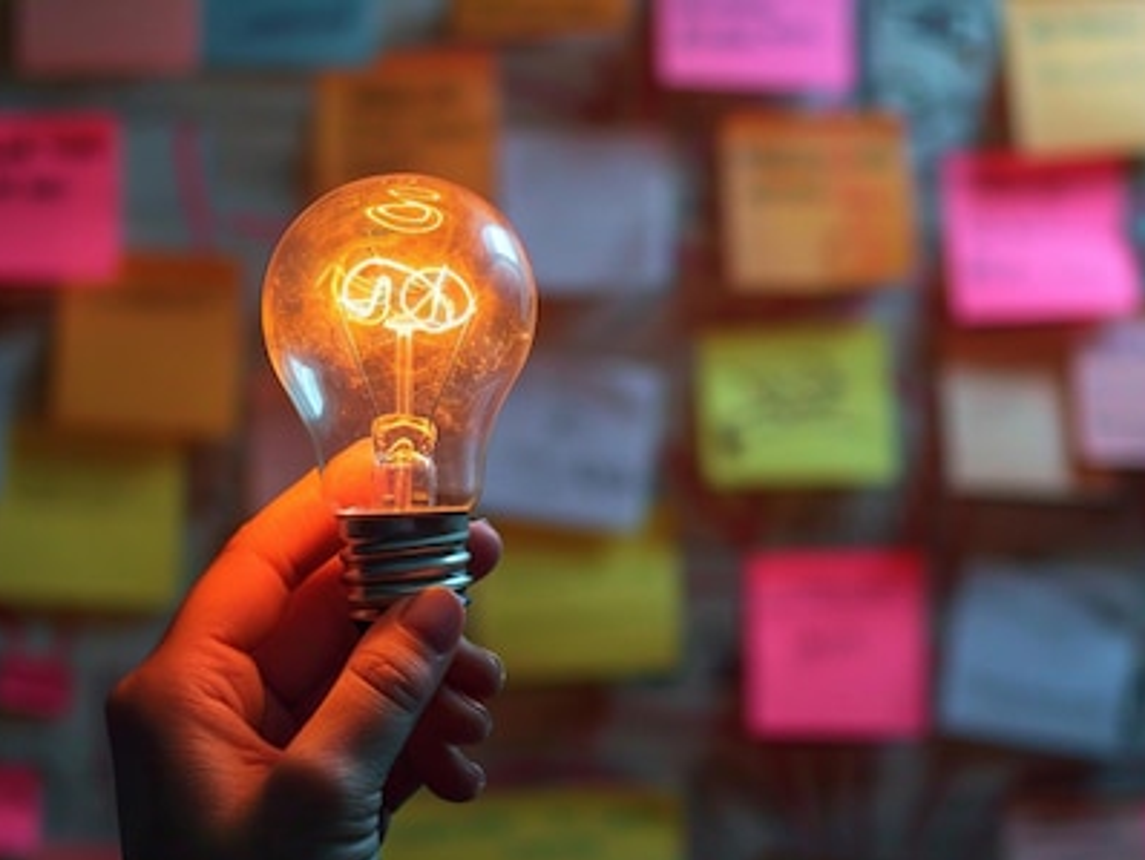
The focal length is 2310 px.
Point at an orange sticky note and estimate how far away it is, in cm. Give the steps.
Pixel: (815, 202)
Endpoints: (720, 188), (913, 220)
Size in the image = sqrt((913 - 720)**2 + (220 - 188)**2) = 196 px
Real size ~ 7.4 cm
Distance = focal length * real size / size in the image = 2310 * 7.4 / 196 = 87.2 cm
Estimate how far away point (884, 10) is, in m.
0.884
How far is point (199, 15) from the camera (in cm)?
88.2
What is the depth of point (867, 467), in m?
0.880
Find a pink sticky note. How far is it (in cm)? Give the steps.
Pixel: (1037, 240)
Endpoints: (945, 214), (1137, 268)
Size in the image = sqrt((1137 - 945)**2 + (268 - 214)**2) = 199 px
Real size ~ 7.6 cm
Distance = focal length * real size / size in the image = 2310 * 7.6 / 199 = 88.2 cm
